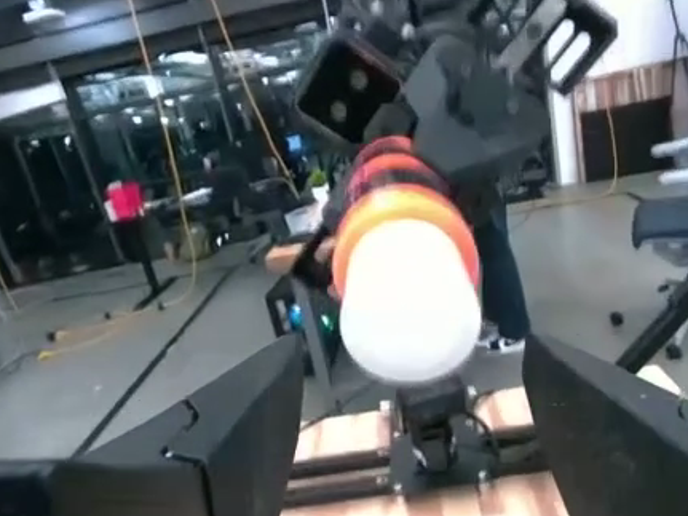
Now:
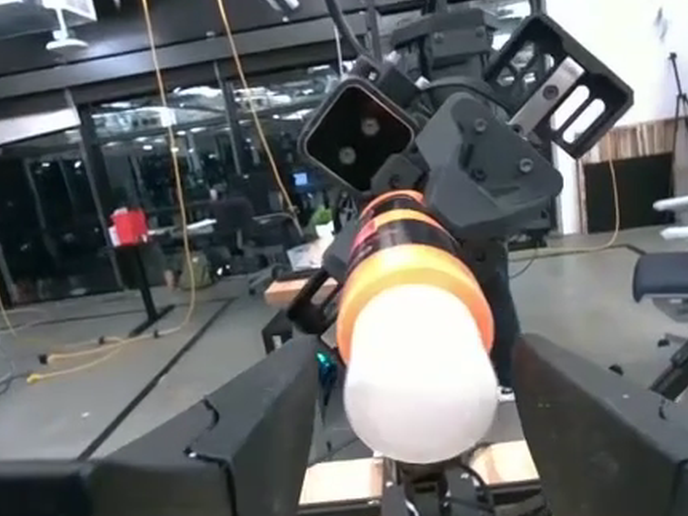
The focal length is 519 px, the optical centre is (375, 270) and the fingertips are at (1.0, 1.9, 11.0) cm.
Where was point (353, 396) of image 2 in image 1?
[350, 333]
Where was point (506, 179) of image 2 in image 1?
[494, 121]
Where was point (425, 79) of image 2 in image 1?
[411, 26]
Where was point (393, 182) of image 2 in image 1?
[384, 133]
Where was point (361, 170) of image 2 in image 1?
[353, 123]
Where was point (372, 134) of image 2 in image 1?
[362, 87]
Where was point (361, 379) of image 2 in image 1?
[356, 318]
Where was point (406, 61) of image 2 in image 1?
[394, 9]
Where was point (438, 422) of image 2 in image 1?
[428, 353]
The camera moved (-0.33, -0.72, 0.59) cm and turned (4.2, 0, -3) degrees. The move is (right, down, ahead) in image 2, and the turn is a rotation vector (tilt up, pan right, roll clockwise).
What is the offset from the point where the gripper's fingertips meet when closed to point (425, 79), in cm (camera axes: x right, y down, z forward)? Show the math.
In image 1: (411, 26)
Lens distortion: small
Without the rotation = (411, 26) rotated by (-4.2, 0, 3) degrees = (421, 73)
Disparity in y = 73 - 79 = -6 px, too small to triangulate
Estimated depth ≈ 29.4 cm
Right of the camera = (x - centre x) · depth / focal length = (425 - 375) · 29.4 / 519 = 2.8 cm
Down from the camera = (y - centre y) · depth / focal length = (79 - 270) · 29.4 / 519 = -10.8 cm
From the fingertips = (right, down, depth) - fingertips = (2.8, -10.8, 29.4) - (1.0, 1.9, 11.0) = (1.8, -12.7, 18.4) cm
Between the fingers? no
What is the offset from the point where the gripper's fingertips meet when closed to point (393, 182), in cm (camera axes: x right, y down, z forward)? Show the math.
In image 1: (384, 133)
Lens distortion: small
Without the rotation = (384, 133) rotated by (-4.2, 0, 3) degrees = (390, 174)
Disparity in y = 174 - 182 = -8 px, too small to triangulate
Estimated depth ≈ 24.9 cm
Right of the camera = (x - centre x) · depth / focal length = (393 - 375) · 24.9 / 519 = 0.9 cm
Down from the camera = (y - centre y) · depth / focal length = (182 - 270) · 24.9 / 519 = -4.2 cm
From the fingertips = (right, down, depth) - fingertips = (0.9, -4.2, 24.9) - (1.0, 1.9, 11.0) = (-0.1, -6.1, 13.9) cm
Between the fingers? no
